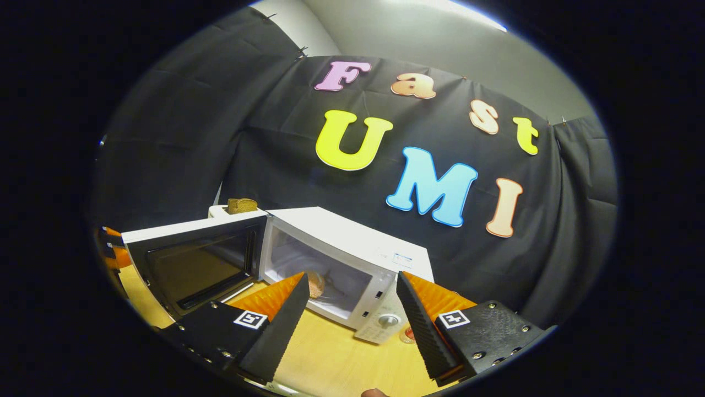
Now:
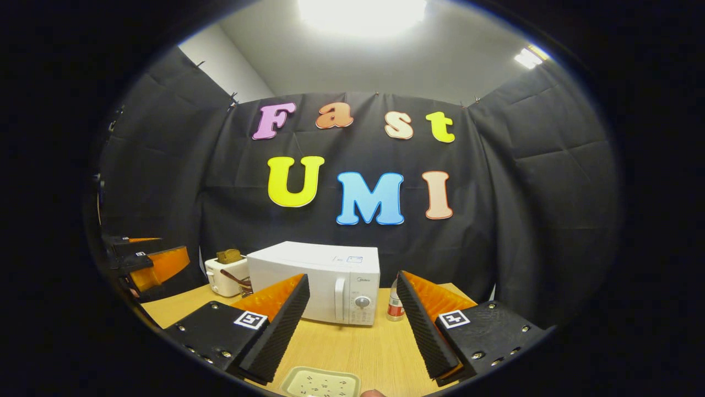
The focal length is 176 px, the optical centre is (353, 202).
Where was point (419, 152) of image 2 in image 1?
[499, 153]
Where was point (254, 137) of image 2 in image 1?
[317, 87]
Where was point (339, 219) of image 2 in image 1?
[390, 199]
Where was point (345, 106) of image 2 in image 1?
[428, 79]
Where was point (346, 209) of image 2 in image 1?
[402, 190]
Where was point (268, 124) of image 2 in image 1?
[336, 78]
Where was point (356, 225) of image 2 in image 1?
[407, 212]
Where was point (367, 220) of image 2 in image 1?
[421, 211]
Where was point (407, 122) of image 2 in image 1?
[494, 117]
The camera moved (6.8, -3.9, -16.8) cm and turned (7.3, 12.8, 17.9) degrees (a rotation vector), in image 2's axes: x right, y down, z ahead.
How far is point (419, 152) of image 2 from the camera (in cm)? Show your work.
In image 1: (499, 153)
Lens distortion: too large to triangulate
Depth by eye ~ 95.2 cm
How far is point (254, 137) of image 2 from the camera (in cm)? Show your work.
In image 1: (317, 87)
Lens distortion: too large to triangulate
Depth by eye ~ 94.6 cm
